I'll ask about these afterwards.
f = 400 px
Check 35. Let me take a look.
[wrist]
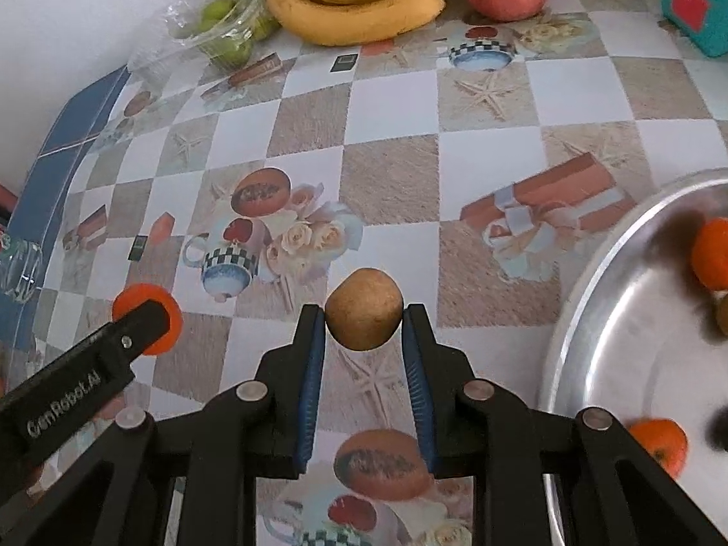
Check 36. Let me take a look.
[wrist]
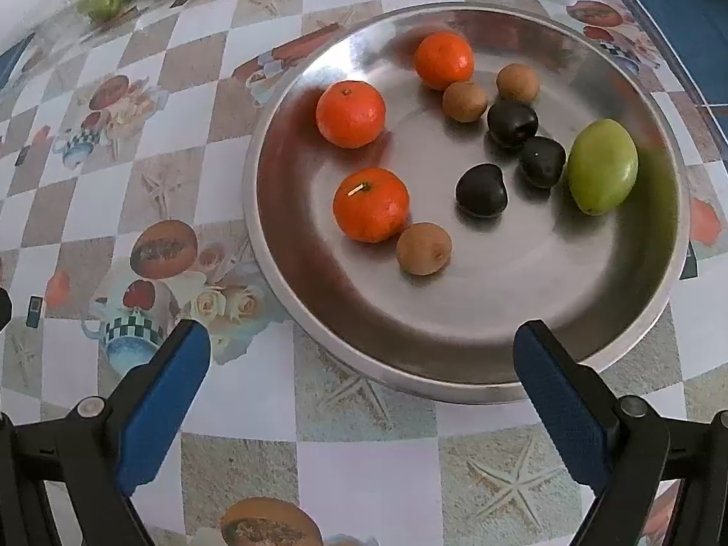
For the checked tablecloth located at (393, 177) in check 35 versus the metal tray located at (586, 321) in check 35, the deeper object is the checked tablecloth.
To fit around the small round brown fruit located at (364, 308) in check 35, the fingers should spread 27 mm.
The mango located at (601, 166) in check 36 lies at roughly 167 mm from the camera.
